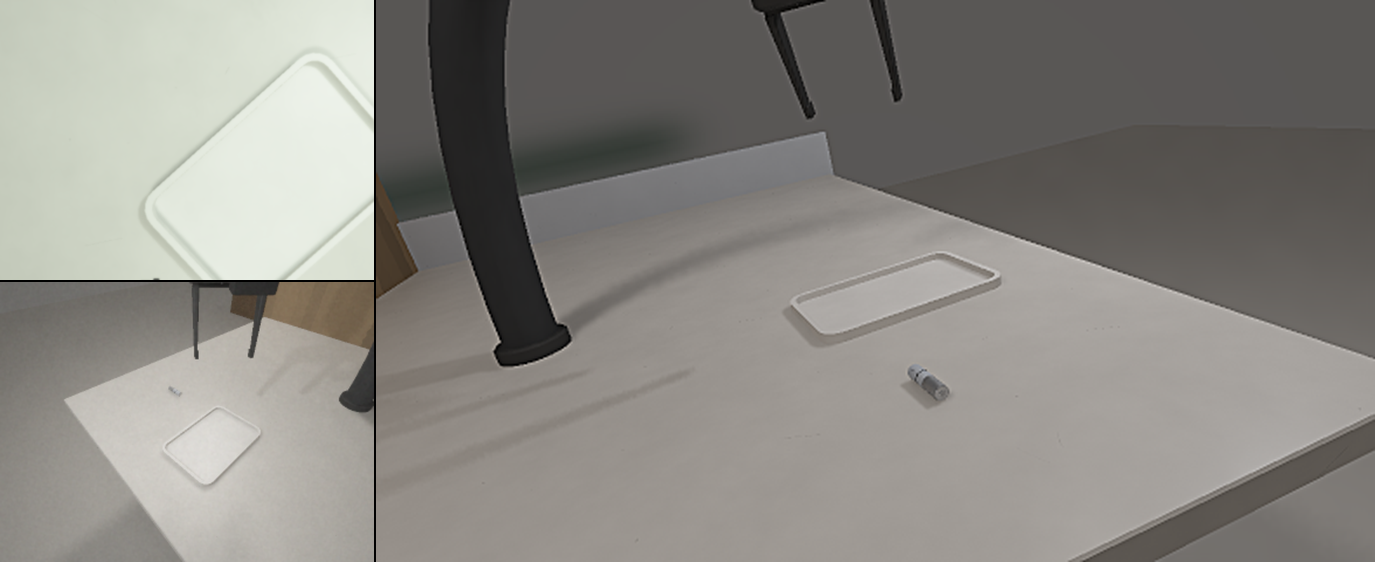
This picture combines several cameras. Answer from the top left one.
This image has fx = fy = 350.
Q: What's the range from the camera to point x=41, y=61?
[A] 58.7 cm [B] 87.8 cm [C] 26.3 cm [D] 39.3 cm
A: [D]
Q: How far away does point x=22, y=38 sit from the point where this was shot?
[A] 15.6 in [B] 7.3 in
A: [A]
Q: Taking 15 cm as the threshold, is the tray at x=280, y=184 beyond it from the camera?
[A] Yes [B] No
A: [A]
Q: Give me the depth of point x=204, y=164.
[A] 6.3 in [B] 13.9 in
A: [B]
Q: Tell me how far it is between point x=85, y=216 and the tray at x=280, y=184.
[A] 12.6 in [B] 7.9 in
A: [B]
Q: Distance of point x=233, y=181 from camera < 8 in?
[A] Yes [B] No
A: [B]
